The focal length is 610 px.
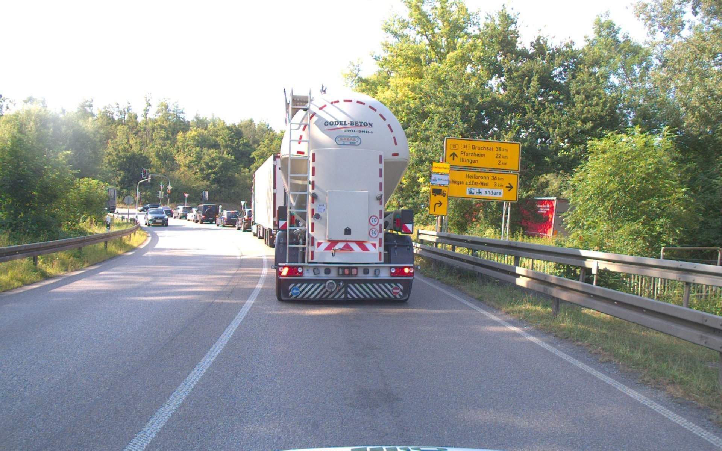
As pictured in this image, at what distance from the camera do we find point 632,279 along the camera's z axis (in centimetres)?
1115

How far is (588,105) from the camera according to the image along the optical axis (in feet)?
94.0

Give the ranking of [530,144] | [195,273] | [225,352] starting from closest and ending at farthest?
[225,352] < [195,273] < [530,144]

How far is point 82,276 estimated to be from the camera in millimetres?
15023

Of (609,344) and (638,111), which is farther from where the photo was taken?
(638,111)

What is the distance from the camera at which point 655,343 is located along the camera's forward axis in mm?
7934

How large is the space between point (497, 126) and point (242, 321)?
2094 cm

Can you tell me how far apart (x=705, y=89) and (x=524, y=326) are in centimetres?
2822

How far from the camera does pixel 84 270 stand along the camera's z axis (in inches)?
658

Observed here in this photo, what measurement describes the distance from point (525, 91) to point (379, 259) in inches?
748

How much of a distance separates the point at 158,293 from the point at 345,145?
4661mm

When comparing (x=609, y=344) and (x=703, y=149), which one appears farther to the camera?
(x=703, y=149)

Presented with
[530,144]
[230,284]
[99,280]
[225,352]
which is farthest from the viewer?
[530,144]

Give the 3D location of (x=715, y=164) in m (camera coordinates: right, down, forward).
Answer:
(17.91, -2.84, 31.22)

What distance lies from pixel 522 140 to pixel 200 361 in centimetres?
2267

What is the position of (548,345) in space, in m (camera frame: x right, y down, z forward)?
(2.30, 1.49, 7.68)

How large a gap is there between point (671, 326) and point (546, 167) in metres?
21.3

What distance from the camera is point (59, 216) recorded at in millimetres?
22446

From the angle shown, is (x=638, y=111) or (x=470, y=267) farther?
(x=638, y=111)

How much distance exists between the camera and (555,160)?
27.0 meters

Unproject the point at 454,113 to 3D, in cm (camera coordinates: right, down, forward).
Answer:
(390, -462, 2708)

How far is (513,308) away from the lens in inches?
403

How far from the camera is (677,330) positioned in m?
6.18
